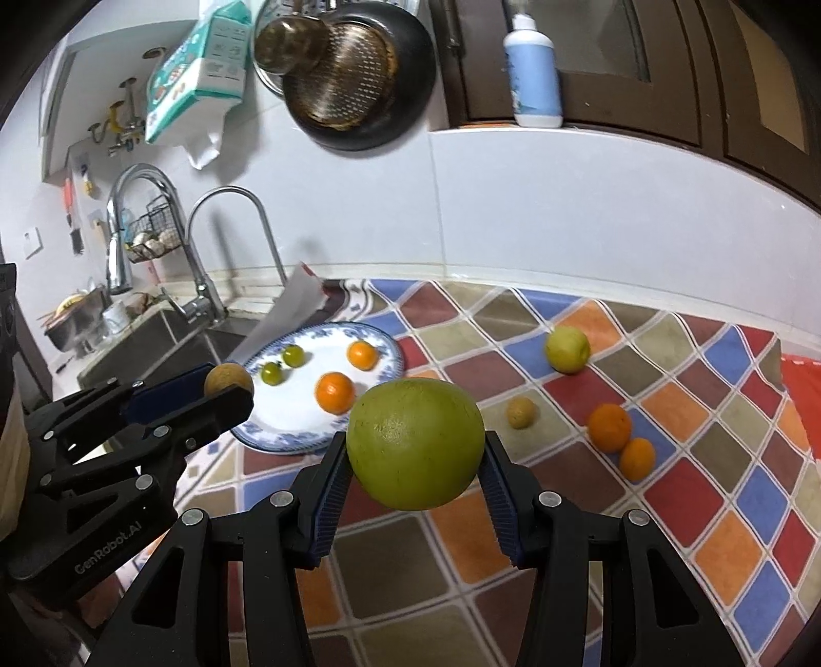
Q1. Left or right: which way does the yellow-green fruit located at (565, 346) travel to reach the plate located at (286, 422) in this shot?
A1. Left

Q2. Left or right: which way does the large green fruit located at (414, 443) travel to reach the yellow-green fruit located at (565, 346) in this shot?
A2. Right

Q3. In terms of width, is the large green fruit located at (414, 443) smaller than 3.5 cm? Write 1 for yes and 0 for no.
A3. 0

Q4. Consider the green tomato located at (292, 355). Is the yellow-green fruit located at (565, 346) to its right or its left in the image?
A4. Right

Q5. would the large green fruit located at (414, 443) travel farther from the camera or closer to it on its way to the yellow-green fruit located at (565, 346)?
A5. Farther

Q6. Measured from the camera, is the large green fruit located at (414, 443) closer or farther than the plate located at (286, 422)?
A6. Closer

